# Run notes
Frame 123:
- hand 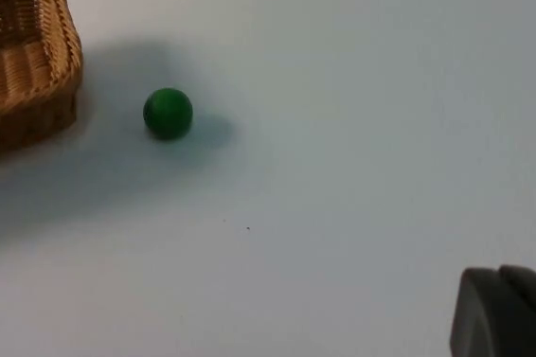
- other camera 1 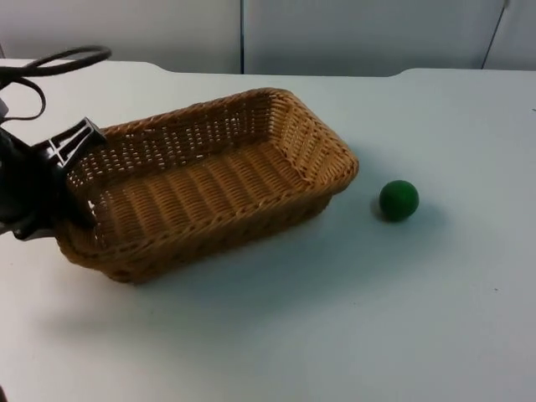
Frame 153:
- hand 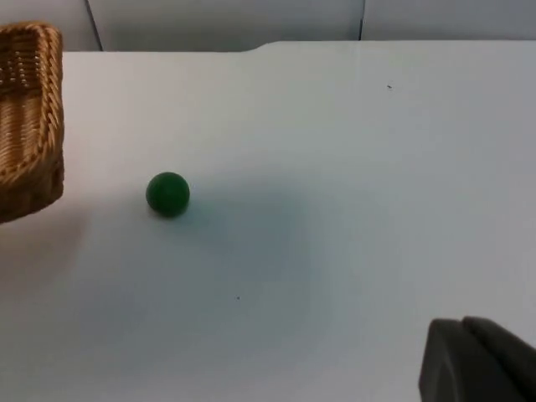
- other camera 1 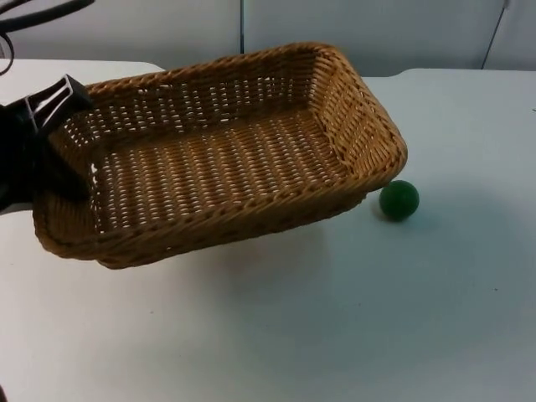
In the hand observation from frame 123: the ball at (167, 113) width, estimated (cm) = 4
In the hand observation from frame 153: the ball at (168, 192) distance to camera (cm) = 51
